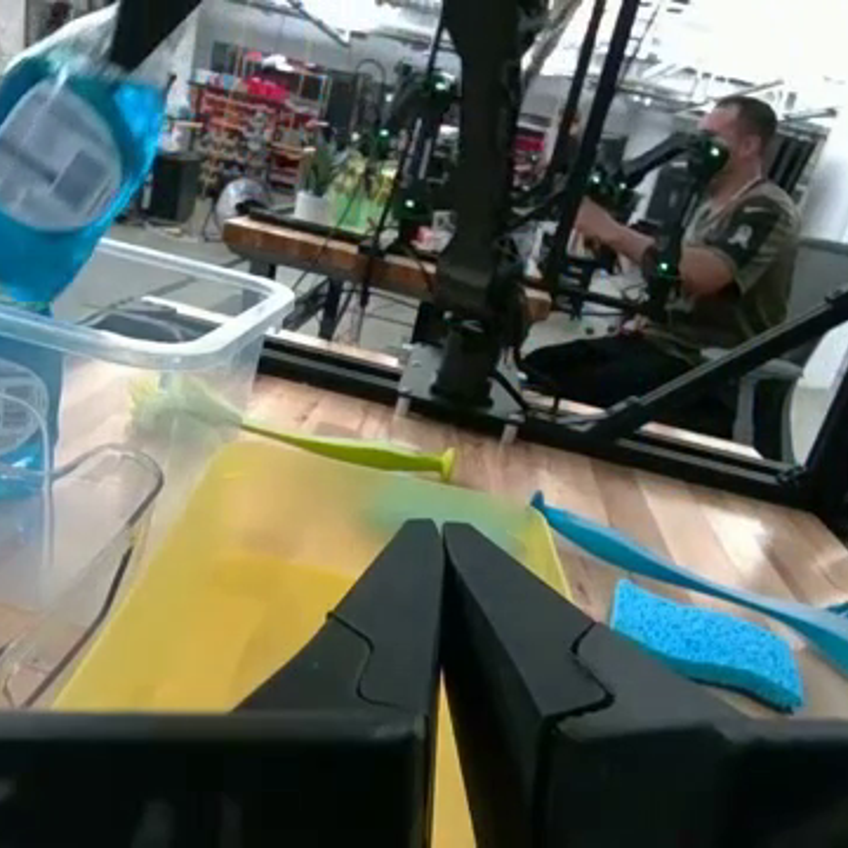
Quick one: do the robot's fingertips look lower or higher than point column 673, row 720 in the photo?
higher
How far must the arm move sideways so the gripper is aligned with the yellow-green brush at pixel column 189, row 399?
left: 10 cm
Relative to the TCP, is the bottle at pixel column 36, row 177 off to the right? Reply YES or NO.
NO
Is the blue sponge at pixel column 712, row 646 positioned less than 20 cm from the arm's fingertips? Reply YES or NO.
NO
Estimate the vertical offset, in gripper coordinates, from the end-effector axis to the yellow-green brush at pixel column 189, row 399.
down: 5 cm
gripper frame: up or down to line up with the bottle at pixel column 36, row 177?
up
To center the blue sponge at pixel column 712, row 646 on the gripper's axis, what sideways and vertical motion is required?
right: 18 cm, down: 21 cm
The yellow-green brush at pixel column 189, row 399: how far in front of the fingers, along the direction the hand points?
about 25 cm
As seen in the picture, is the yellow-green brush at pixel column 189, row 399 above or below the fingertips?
above
